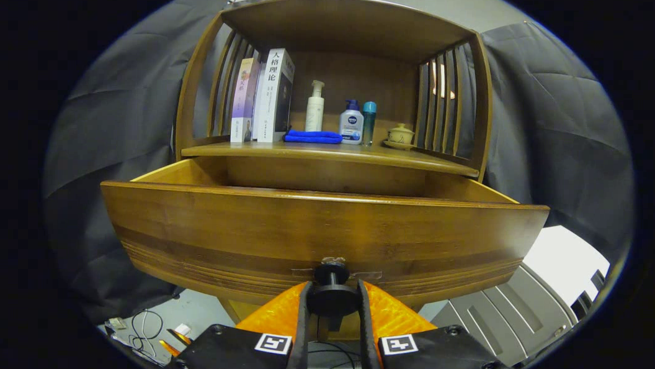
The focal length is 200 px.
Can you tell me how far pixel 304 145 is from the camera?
1.306 ft

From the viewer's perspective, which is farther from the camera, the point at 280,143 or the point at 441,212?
the point at 280,143

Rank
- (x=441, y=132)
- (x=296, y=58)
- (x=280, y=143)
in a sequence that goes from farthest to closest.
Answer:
(x=296, y=58), (x=441, y=132), (x=280, y=143)

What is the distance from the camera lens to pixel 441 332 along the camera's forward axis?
0.167ft

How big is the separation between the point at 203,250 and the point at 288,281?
79 mm

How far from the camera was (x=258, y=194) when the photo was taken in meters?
0.13

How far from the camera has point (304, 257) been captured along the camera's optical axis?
141 mm

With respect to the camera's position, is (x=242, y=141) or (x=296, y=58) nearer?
(x=242, y=141)

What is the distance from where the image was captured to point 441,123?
0.46 metres

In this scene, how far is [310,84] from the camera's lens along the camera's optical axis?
578mm

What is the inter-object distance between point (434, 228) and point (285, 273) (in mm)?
124

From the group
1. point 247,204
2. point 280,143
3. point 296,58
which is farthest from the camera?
point 296,58

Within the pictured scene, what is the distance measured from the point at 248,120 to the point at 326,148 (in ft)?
0.74

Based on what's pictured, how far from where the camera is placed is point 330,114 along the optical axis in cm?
60.7

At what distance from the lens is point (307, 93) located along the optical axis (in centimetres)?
58.5

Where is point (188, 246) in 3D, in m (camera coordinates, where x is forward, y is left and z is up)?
(0.141, 0.124, -0.058)

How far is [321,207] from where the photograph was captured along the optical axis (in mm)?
131

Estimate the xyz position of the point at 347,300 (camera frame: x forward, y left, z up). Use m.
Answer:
(0.107, -0.012, -0.082)

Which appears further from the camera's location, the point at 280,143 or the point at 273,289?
the point at 280,143

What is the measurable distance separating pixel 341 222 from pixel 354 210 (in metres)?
0.01

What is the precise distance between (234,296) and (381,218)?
158 millimetres

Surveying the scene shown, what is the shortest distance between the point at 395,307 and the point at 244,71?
52.1cm

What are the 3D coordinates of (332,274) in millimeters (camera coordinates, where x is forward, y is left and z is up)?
(130, -3, -72)
